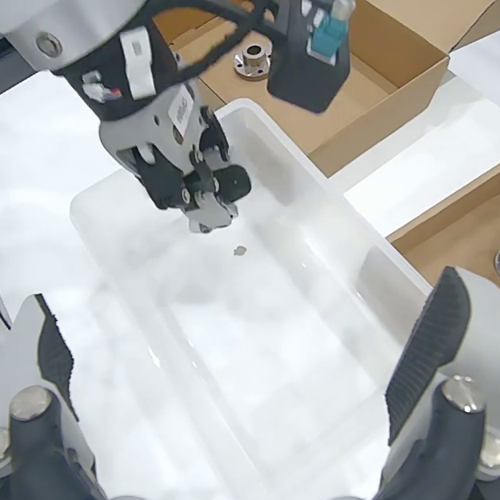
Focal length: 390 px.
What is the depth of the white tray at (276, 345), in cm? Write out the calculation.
True size ≈ 25.2 cm
Edge pixels: (145, 402), (358, 215)
Size in pixels = √((358 - 145)² + (402 - 215)²) = 283 px
Depth = focal length × true size / size in pixels = 390 × 25.2 / 283 = 34.7 cm
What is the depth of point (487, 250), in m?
0.370
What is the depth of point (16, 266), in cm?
41.1
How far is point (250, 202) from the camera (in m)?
0.420
